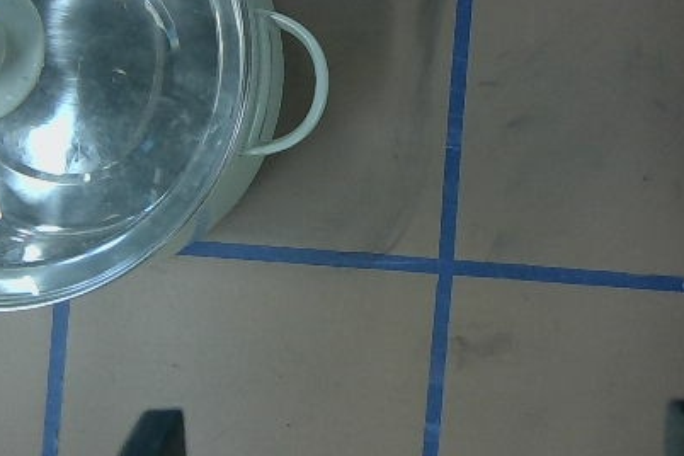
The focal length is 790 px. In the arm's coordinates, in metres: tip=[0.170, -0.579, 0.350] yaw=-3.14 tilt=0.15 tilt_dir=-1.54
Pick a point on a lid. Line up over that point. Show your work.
Lid: pixel (29, 16)
Where the gripper would land: (385, 253)
Gap right in the picture ≈ -0.156 m
Gap up in the picture ≈ 0.121 m
Picture right, in the arm's axes = (cos(yaw), sin(yaw)) = (cos(-3.14), sin(-3.14)) = (-1.000, -0.002)
Picture up, in the arm's axes = (-sin(yaw), cos(yaw)) = (0.002, -1.000)
Move = gap right × picture right + gap up × picture up = -0.156 × (-1.000, -0.002) + 0.121 × (0.002, -1.000) = (0.156, -0.121) m
New position = tip + move = (0.170, -0.579) + (0.156, -0.121) = (0.326, -0.700) m
Distance to move = √(0.156² + (-0.121)²) = 0.197 m
Already lined up (within 0.02 m)? 0.197 ≥ 0.02, so no
